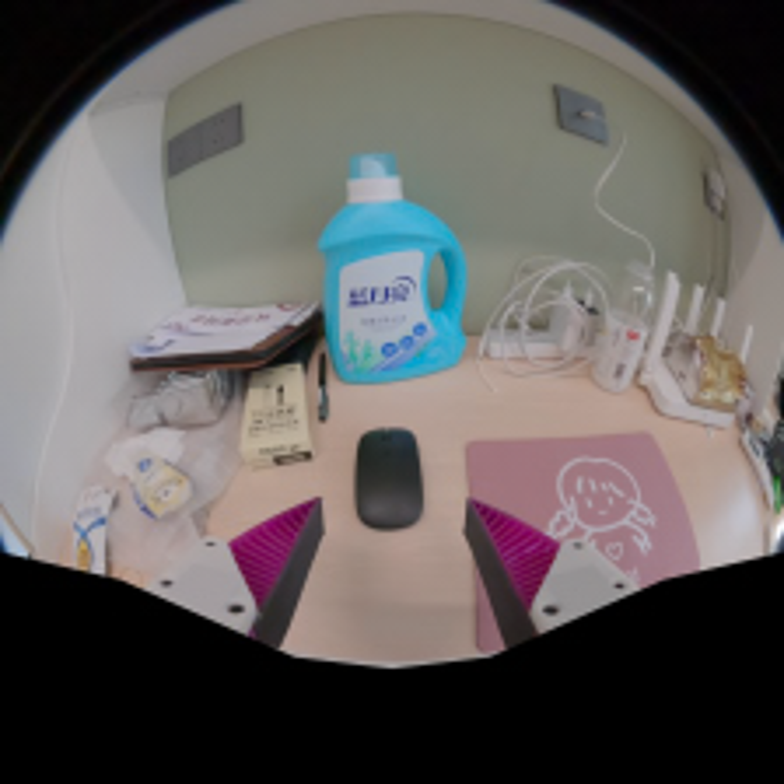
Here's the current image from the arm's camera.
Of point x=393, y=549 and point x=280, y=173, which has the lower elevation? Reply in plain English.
Of point x=393, y=549 and point x=280, y=173, point x=393, y=549 is lower.
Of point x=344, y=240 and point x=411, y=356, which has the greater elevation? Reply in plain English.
Of point x=344, y=240 and point x=411, y=356, point x=344, y=240 is higher.
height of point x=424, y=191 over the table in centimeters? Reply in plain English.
Measured up from the table, point x=424, y=191 is at 23.0 cm.
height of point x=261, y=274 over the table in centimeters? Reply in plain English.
Measured up from the table, point x=261, y=274 is at 12.1 cm.
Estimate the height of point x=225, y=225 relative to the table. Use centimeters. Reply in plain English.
Point x=225, y=225 is 22.3 cm above the table.
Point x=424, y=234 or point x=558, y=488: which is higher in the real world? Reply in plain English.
Of point x=424, y=234 and point x=558, y=488, point x=424, y=234 is higher.
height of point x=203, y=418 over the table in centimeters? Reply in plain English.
Point x=203, y=418 is 2.0 cm above the table.
